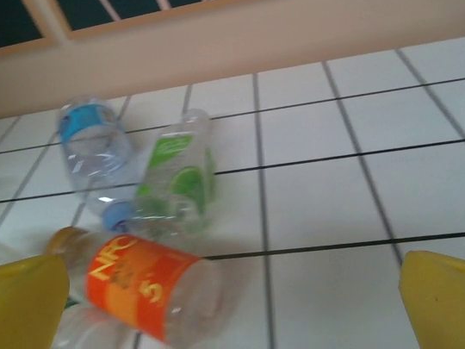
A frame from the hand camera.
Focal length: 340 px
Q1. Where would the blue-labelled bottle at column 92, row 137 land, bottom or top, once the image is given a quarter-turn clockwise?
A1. top

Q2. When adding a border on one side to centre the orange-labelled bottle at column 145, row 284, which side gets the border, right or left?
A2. left

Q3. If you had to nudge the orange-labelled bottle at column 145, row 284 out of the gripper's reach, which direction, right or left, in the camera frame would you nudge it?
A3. left

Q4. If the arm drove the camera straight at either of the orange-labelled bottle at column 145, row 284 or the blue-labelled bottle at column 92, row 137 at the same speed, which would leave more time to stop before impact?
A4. the blue-labelled bottle

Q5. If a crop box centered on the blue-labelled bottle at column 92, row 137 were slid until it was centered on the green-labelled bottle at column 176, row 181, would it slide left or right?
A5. right

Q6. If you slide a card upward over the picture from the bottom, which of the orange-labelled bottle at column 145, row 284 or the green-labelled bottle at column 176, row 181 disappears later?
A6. the green-labelled bottle

